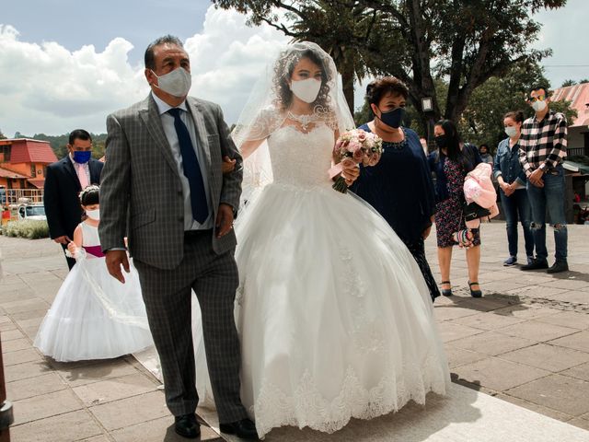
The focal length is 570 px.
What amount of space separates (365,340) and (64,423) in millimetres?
1927

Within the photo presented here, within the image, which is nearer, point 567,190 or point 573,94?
point 567,190

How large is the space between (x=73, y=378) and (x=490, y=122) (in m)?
32.8

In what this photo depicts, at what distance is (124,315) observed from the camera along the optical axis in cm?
488

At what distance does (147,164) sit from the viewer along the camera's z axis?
9.68 ft

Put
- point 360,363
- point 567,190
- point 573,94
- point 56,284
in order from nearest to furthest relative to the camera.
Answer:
1. point 360,363
2. point 56,284
3. point 567,190
4. point 573,94

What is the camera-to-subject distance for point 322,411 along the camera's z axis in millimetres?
2838

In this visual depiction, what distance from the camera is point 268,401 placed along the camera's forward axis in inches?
112

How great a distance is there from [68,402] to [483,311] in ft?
12.3

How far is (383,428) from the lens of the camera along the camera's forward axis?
10.1ft

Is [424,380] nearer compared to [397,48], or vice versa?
[424,380]

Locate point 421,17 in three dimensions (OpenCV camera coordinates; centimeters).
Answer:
(404, -643, 1820)

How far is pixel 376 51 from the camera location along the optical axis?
1936cm

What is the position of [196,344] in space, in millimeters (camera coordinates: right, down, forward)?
(-591, 747, 3469)

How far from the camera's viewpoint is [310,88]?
3.64 meters

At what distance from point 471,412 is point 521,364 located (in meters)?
0.96

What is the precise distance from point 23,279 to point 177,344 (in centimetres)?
776

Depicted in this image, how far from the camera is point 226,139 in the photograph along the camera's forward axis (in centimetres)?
325

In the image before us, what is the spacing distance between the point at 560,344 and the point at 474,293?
1.82m

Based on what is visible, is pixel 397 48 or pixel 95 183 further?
pixel 397 48

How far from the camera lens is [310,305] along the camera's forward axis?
9.74ft

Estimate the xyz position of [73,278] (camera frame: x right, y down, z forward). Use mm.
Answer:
(-1916, 498, 4977)

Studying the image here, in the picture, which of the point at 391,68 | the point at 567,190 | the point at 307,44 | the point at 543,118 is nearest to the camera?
the point at 307,44
